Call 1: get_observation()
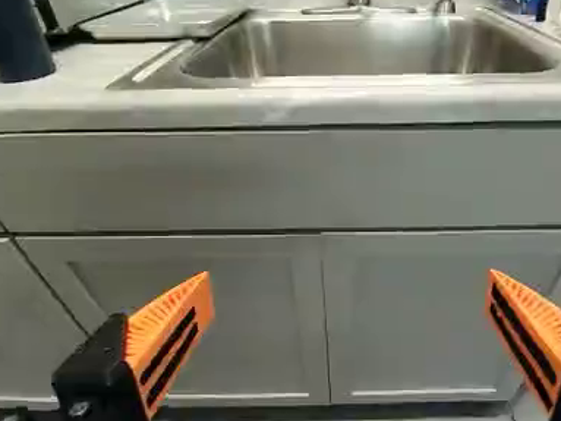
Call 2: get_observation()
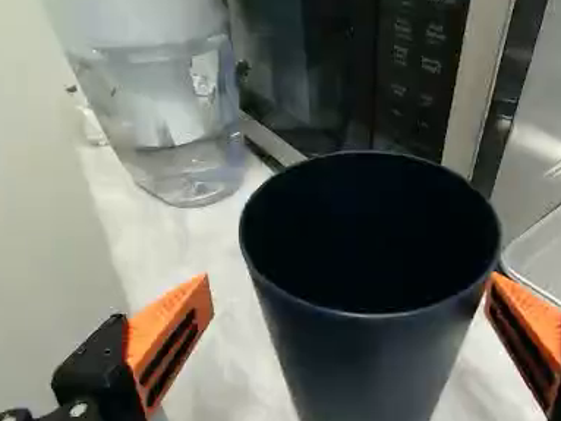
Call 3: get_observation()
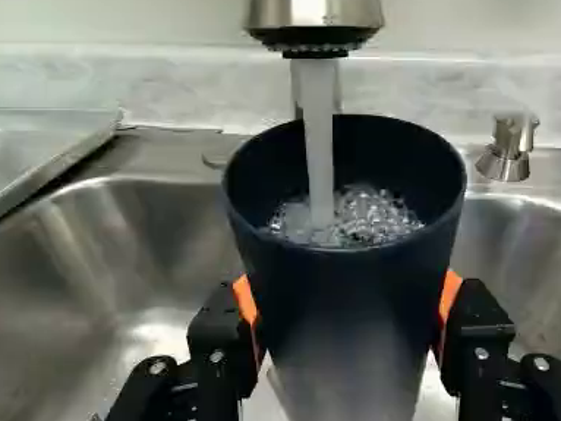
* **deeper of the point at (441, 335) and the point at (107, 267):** point at (107, 267)
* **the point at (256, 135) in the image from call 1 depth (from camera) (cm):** 41
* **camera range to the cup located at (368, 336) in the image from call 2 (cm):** 9
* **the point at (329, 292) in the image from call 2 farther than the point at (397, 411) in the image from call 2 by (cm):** 7
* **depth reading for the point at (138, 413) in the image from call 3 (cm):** 11
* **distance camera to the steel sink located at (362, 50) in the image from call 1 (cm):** 75
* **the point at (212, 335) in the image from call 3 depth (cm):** 13
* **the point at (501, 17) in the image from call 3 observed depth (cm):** 34
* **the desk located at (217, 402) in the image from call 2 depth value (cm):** 24
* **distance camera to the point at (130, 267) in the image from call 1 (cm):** 59
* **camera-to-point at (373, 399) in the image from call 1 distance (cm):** 79
